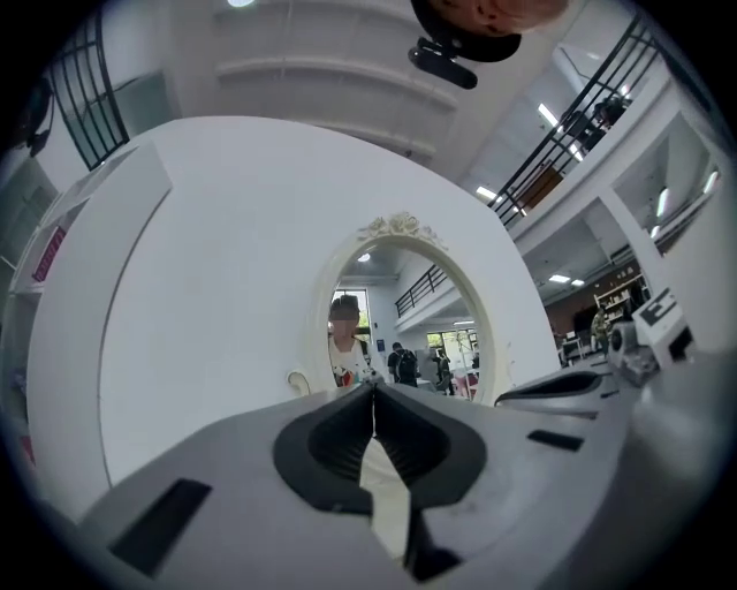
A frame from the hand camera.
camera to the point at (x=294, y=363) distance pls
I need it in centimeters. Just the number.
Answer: 32.6
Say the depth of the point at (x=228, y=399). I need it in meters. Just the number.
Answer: 0.265
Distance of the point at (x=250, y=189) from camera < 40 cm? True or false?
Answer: False
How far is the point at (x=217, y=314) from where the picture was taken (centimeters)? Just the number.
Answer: 32.6
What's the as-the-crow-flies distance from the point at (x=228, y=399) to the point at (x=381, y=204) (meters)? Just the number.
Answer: 0.733
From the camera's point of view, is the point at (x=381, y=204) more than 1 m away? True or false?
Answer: False
